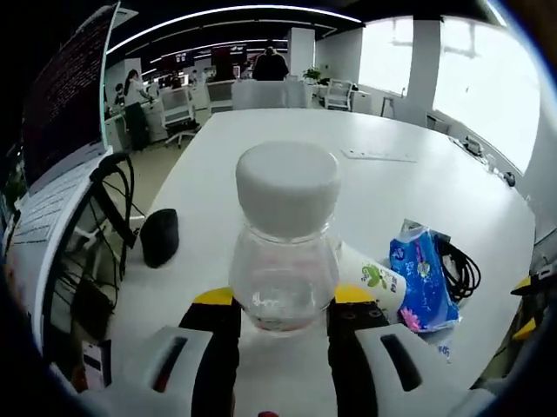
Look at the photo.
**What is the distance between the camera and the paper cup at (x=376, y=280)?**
14.1 cm, roughly.

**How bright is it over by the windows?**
Very bright, almost washed out

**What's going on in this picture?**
A gripper is at a clear bottle with a white lid on a white table in an office, with a paper cup and a blue packet lying nearby and people in the background.

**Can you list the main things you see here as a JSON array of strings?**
["clear bottle with white lid", "paper cup", "blue packet", "black cable", "computer mouse", "laptop", "white table", "office chairs", "people", "windows"]

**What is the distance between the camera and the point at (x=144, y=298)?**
That's 16.1 cm.

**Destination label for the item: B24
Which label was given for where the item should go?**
B24

